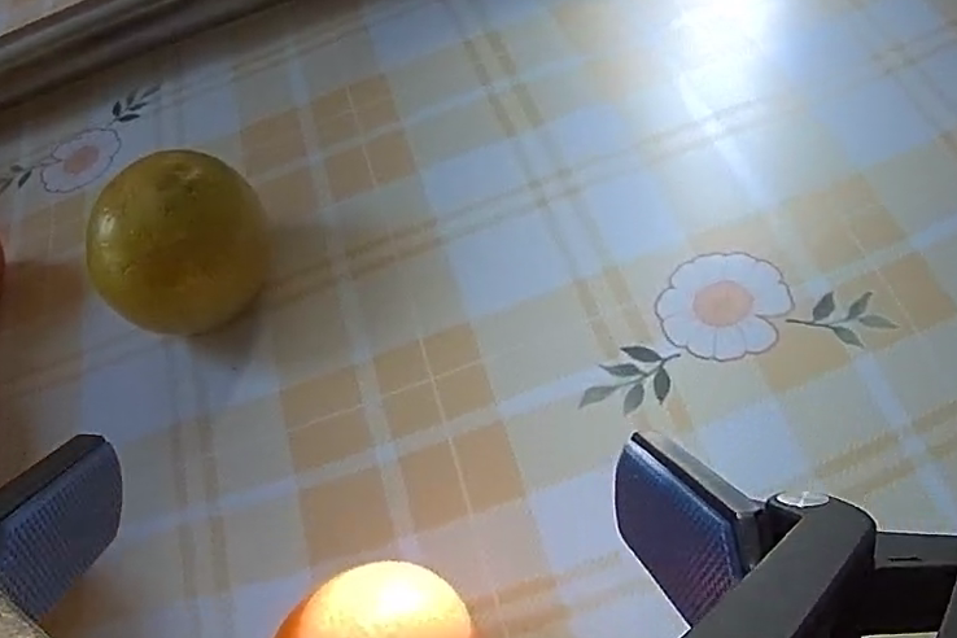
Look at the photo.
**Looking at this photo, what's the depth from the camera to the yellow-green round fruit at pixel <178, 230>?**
The yellow-green round fruit at pixel <178, 230> sits about 233 millimeters away.

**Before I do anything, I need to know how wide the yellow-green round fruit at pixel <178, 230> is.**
47 millimeters

